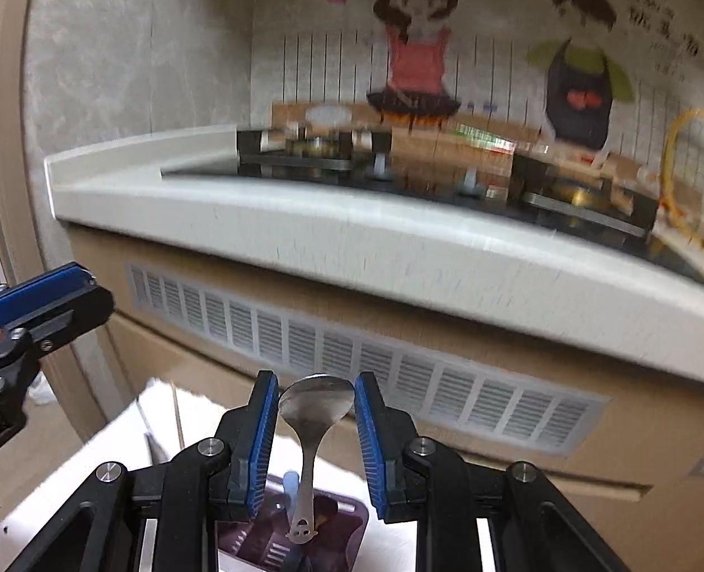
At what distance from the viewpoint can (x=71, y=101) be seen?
0.38 m

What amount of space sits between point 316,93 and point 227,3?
0.35 m

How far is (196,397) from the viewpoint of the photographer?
0.46 metres

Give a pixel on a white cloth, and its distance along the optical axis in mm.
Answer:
(115, 442), 365 mm

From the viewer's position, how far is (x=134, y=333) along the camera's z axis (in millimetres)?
476

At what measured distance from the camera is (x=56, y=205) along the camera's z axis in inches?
15.72

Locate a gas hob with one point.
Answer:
(374, 163)

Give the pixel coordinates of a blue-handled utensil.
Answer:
(291, 483)

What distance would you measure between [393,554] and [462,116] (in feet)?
2.58

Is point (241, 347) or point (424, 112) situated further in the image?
point (424, 112)

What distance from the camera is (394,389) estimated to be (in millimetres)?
306

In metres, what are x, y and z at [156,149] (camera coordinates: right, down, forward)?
(-0.392, -0.283, 0.581)

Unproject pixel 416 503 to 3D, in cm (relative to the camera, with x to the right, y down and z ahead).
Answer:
(1.5, 4.7, 6.4)

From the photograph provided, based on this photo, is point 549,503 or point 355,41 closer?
point 549,503

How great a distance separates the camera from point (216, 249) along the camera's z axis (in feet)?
0.95

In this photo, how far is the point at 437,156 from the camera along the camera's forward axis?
0.71 metres

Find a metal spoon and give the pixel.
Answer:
(313,432)

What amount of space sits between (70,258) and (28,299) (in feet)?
1.69

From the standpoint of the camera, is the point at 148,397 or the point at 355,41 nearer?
the point at 148,397

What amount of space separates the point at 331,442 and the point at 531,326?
275 mm

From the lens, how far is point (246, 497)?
0.06 meters
